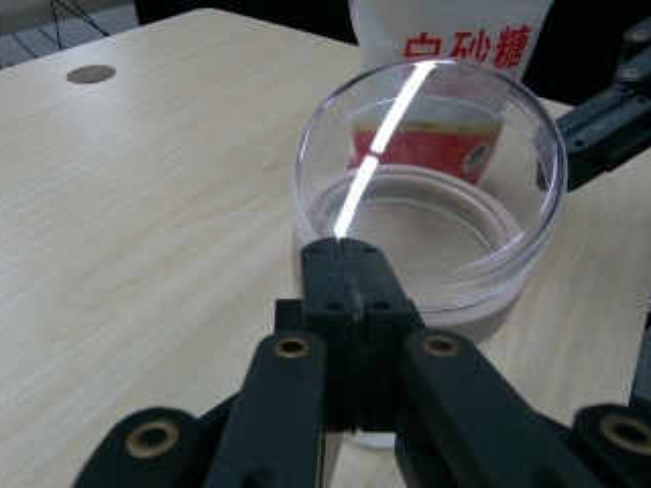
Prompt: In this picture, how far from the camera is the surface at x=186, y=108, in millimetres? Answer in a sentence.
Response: The camera sees the surface at x=186, y=108 at a depth of 407 mm.

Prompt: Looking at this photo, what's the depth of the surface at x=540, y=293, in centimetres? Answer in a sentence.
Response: In this image, the depth of the surface at x=540, y=293 is roughly 26.6 cm.

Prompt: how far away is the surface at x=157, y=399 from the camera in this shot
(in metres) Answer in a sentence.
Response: The range from the camera to the surface at x=157, y=399 is 0.200 m.

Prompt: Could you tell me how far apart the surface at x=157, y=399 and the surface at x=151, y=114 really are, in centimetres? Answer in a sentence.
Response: The real-world distance between the surface at x=157, y=399 and the surface at x=151, y=114 is approximately 28.5 cm.

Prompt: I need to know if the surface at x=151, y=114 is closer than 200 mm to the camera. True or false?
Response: false

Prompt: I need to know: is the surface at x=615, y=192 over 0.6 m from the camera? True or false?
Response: false

